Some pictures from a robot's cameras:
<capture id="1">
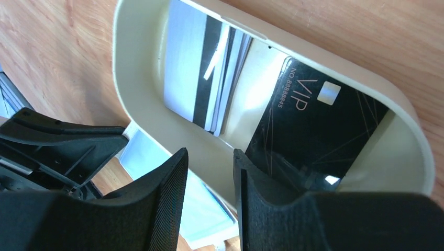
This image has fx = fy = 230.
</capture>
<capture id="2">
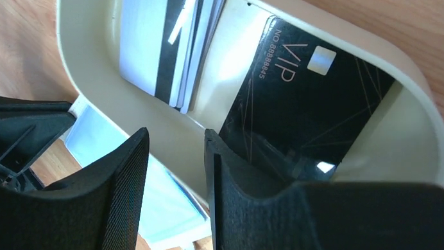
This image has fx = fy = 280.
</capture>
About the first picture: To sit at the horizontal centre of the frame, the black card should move left.
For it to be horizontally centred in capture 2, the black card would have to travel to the left.
